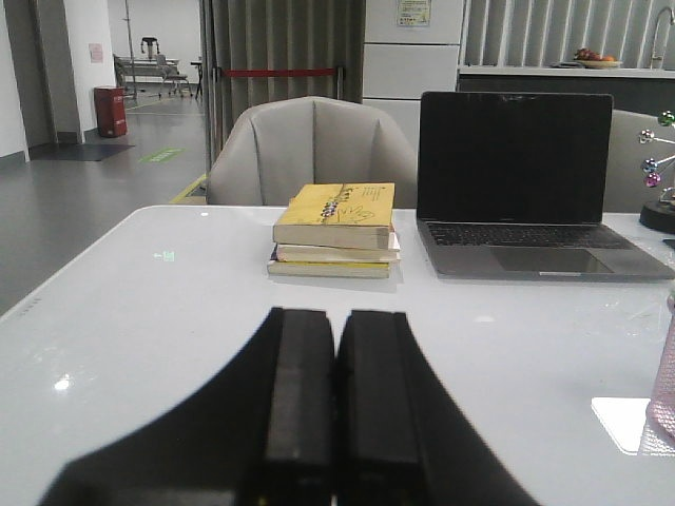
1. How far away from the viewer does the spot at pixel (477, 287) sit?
625 mm
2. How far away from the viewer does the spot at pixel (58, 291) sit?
594 mm
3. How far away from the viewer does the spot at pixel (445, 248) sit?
720 mm
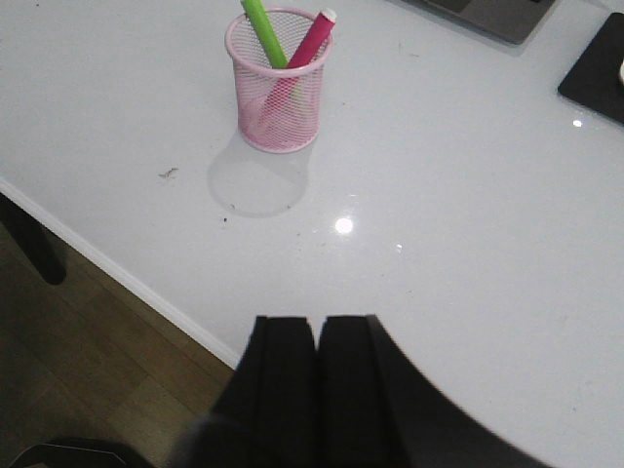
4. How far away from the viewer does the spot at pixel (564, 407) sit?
345 mm
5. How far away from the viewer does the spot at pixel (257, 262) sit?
396 mm
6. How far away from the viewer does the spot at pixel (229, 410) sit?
81 mm
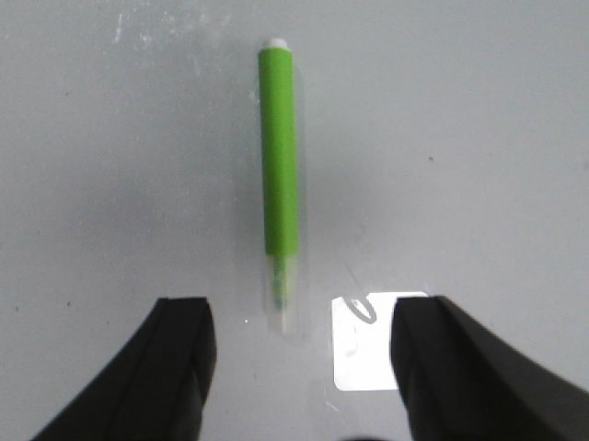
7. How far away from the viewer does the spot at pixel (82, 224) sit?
225 mm
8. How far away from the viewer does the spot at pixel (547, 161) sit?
226 mm
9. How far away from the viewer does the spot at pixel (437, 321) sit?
101 mm
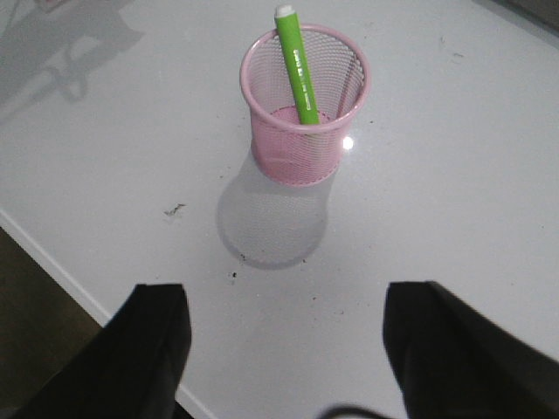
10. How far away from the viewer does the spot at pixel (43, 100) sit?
401 mm
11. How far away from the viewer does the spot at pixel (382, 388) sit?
309 mm
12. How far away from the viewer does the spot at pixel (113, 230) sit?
353 mm
